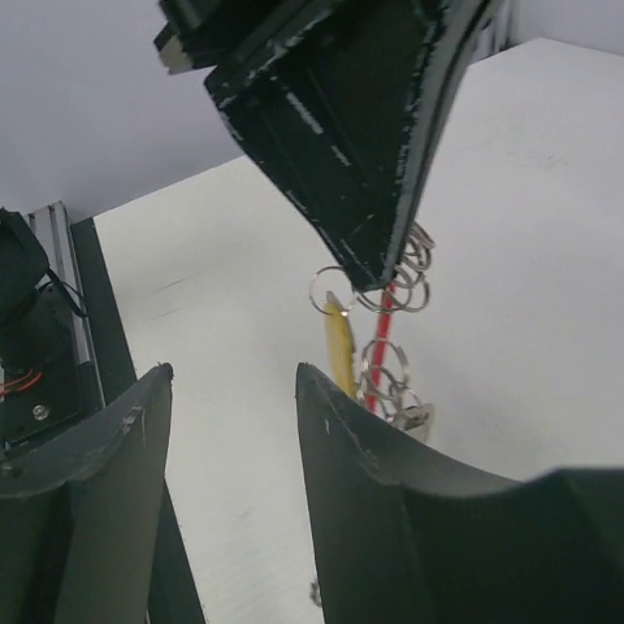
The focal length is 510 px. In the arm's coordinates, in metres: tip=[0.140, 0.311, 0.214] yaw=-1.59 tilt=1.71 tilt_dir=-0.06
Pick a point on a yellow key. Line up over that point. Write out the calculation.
Yellow key: at (338, 330)
Spot straight below the gripper: (322, 607)
Error right in the image ≈ 0.034 m
Error up in the image ≈ 0.039 m
Image right, in the arm's axes = (cos(yaw), sin(yaw)) = (cos(-1.59), sin(-1.59)) = (-0.019, -1.000)
Image up, in the arm's axes = (-sin(yaw), cos(yaw)) = (1.000, -0.019)
Move = error right * image right + error up * image up = 0.034 * (-0.019, -1.000) + 0.039 * (1.000, -0.019) = (0.038, -0.035) m
New position = tip + move = (0.140, 0.311) + (0.038, -0.035) = (0.178, 0.276) m
Distance to move = sqrt(0.038^2 + (-0.035)^2) = 0.052 m
Already lined up (within 0.02 m)? 0.052 >= 0.02, so no
